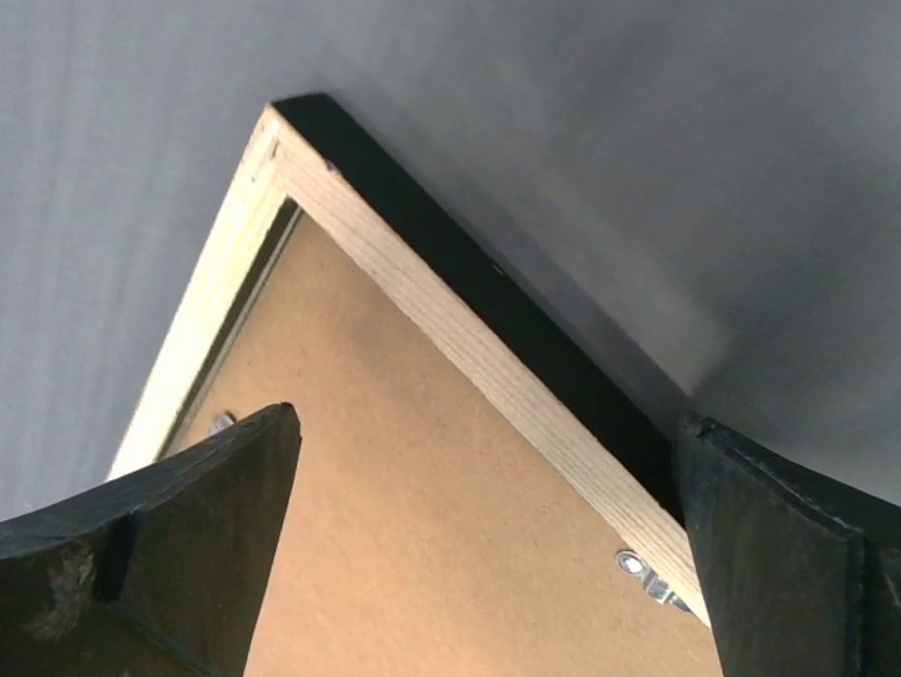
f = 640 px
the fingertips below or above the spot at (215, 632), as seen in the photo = Above
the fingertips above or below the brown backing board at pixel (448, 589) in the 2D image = Above
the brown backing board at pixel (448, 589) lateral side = Left
